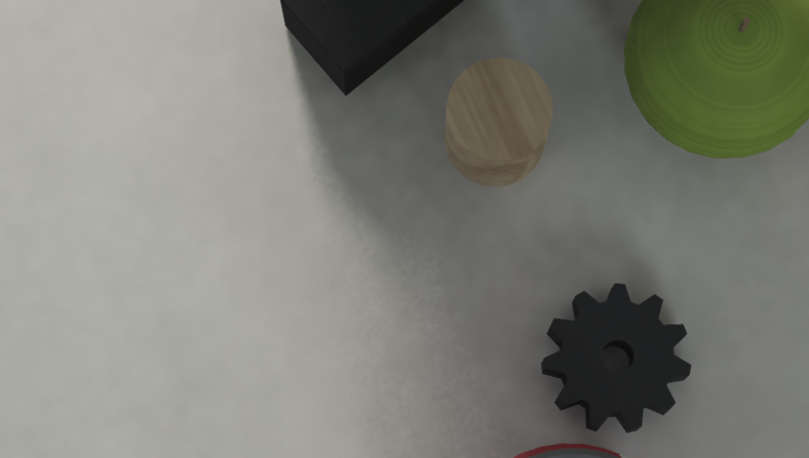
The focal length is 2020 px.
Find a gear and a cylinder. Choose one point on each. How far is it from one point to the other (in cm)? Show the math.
Gear: at (624, 334), depth ≈ 76.2 cm
Cylinder: at (497, 121), depth ≈ 75.0 cm
Gap across the image ≈ 9.3 cm
Depth gap = 76.2 - 75.0 = 1.2 cm
Total distance = sqrt(gap across the image^2 + depth gap^2) = sqrt(9.3^2 + 1.2^2) = 9.4 cm
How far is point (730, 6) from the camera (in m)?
0.73
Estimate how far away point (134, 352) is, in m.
0.78
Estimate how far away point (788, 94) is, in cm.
73.5
